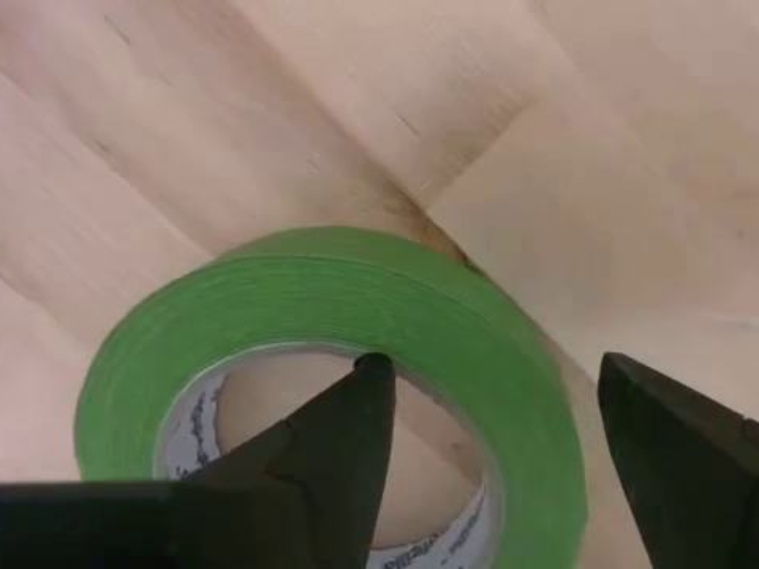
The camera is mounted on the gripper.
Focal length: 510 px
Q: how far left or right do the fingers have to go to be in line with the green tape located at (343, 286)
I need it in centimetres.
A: 3.3 cm left, roughly.
